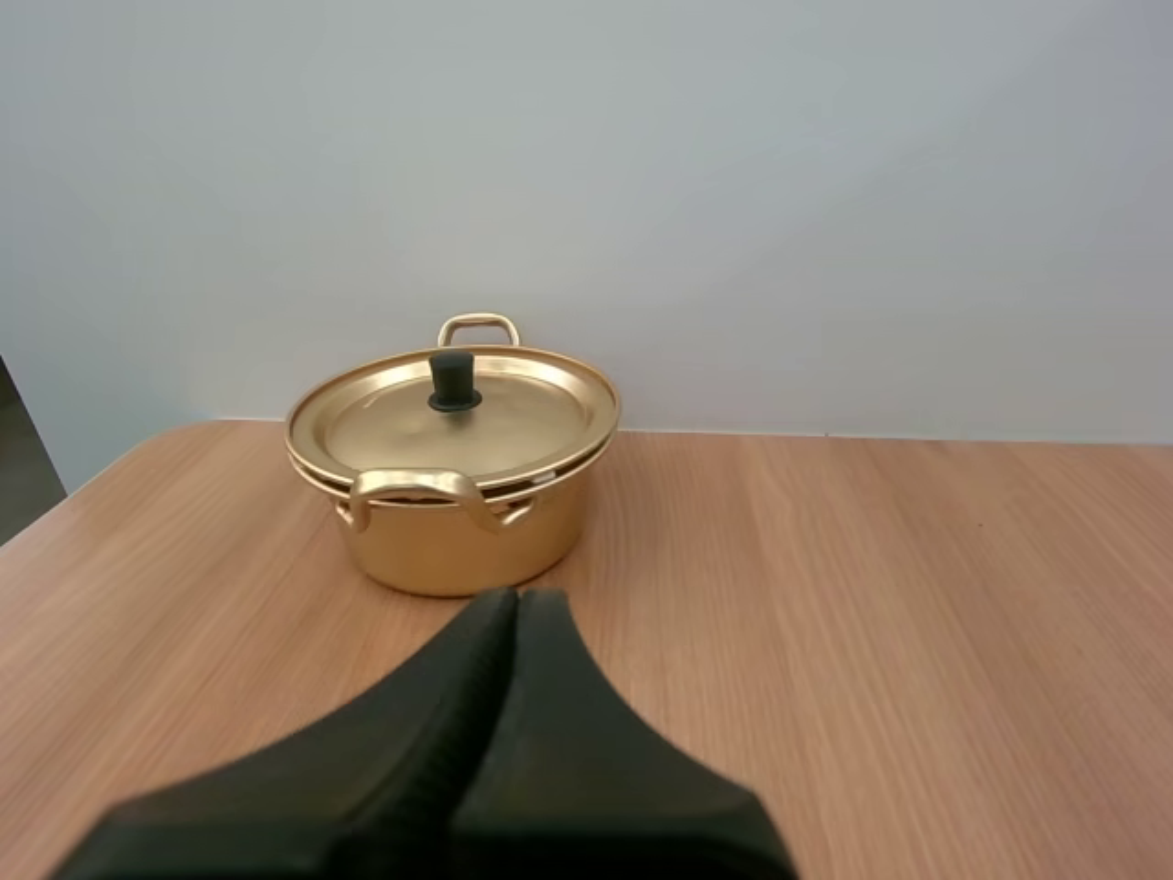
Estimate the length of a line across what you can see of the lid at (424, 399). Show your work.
True span ≈ 16.5 cm
Edge pixels: (305, 396), (619, 405)
Span in pixels = √((619 - 305)² + (405 - 396)²) = 314 px
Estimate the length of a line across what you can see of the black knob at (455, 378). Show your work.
True span ≈ 3.1 cm
Edge pixels: (455, 351), (455, 411)
Span in pixels = 411 - 351 = 60 px
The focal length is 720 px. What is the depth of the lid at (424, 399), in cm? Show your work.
Distance from the camera = focal length × true span / span in pixels = 720 × 16.5 / 314 = 37.8 cm
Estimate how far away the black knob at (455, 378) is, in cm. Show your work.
Distance from the camera = focal length × true span / span in pixels = 720 × 3.1 / 60 = 37.2 cm
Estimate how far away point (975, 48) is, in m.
0.381
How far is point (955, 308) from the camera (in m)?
0.454
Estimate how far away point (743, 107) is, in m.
0.402
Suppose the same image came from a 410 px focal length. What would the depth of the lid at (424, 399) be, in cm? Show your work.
Distance from the camera = focal length × true span / span in pixels = 410 × 16.5 / 314 = 21.5 cm
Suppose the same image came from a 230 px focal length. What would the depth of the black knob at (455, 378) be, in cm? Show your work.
Distance from the camera = focal length × true span / span in pixels = 230 × 3.1 / 60 = 11.9 cm
